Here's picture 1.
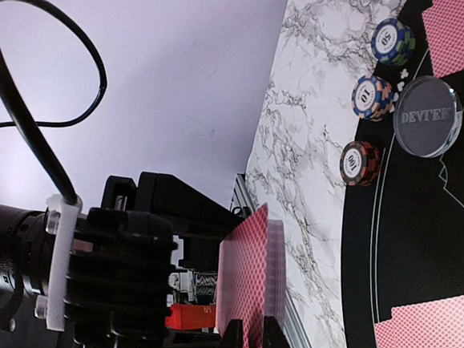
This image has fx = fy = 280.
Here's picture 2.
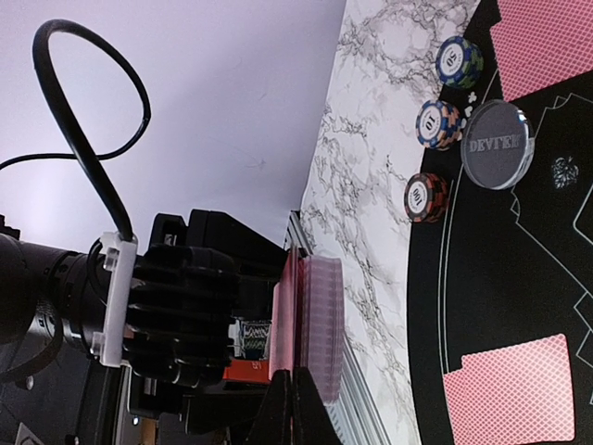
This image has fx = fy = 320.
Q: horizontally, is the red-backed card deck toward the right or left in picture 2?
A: right
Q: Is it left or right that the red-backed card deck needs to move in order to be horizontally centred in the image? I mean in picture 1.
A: left
